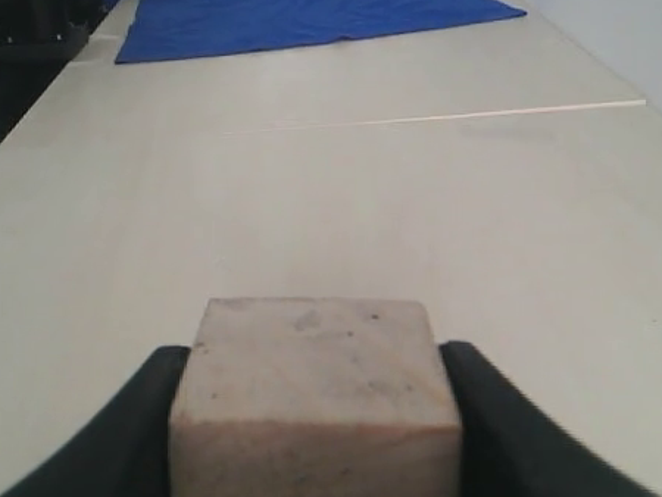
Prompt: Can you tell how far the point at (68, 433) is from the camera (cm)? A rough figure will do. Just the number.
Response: 43

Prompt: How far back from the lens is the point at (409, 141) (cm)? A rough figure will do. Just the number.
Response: 74

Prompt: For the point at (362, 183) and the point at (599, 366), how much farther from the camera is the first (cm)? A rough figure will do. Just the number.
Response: 22

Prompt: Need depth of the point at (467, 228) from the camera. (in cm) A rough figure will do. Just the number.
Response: 60

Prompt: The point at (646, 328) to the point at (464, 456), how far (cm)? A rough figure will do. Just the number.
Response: 43

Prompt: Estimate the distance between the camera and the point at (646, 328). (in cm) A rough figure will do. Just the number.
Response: 49

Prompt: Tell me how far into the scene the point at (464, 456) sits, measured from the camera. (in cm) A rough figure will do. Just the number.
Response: 9

